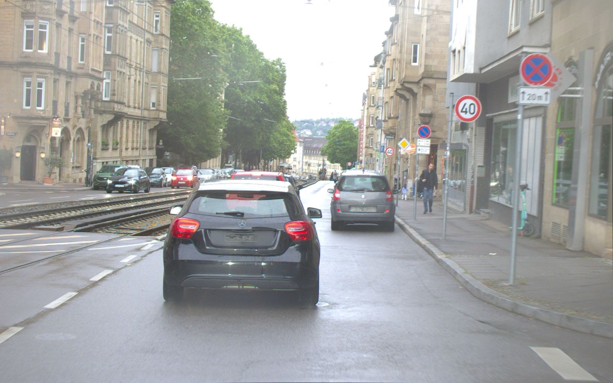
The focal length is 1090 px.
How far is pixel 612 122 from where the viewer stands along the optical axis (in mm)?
20340

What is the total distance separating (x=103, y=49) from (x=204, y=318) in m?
65.9

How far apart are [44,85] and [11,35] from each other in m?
3.72

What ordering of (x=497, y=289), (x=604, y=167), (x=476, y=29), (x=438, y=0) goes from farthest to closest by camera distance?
(x=438, y=0) → (x=476, y=29) → (x=604, y=167) → (x=497, y=289)

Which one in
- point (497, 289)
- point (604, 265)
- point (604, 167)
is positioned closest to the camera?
point (497, 289)

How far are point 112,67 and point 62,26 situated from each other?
11427mm

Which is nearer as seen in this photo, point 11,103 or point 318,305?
point 318,305

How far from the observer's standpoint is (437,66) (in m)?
65.2

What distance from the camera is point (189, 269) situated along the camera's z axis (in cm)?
1163

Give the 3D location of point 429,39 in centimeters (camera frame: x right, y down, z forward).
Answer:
(801, -944, 6992)

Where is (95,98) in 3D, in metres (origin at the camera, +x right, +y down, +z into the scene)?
(-14.54, -6.18, 76.06)

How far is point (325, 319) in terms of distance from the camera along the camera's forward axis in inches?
453

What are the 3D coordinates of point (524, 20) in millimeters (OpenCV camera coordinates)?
(6313, -4786, 31461)

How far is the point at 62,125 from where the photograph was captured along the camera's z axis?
68566 mm

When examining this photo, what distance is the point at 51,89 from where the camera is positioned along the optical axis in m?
66.6

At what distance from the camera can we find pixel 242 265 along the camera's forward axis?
11.6 meters

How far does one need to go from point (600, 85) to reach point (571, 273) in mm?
5412

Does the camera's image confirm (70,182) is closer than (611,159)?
No

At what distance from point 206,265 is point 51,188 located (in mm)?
56787

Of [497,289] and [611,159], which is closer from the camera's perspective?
[497,289]

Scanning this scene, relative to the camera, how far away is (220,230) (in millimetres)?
11652

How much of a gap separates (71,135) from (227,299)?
58714mm

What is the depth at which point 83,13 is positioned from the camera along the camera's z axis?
238 ft
